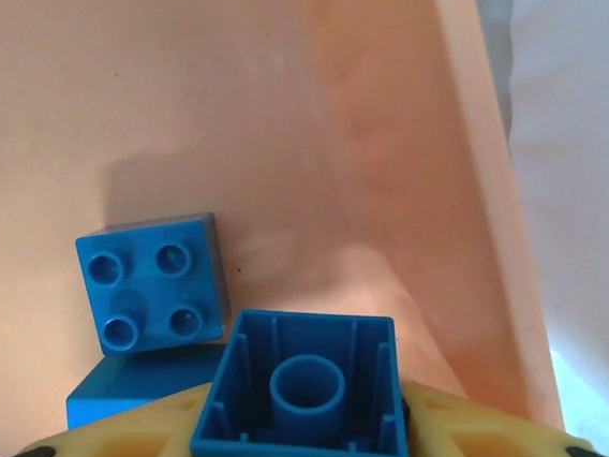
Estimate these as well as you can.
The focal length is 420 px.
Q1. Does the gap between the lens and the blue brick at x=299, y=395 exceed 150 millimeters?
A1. no

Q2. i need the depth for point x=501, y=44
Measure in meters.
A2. Roughly 0.119 meters from the viewpoint.

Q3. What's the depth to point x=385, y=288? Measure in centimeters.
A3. About 12.8 centimeters from the camera.

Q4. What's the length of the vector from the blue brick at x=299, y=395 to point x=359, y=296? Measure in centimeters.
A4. About 4.8 centimeters, straight-line.

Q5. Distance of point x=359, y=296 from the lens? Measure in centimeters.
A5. 12.8 centimeters or so.

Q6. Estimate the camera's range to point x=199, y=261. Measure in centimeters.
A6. I'd say 10.5 centimeters.

